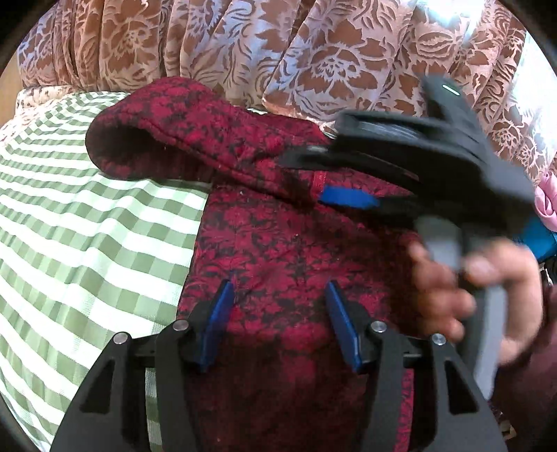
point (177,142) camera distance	13.9 centimeters
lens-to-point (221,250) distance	13.0 centimeters
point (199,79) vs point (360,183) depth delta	9.2 centimeters
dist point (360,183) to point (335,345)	20.0 centimeters
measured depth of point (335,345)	10.5 centimeters
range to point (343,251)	16.2 centimeters
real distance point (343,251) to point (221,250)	9.3 centimeters
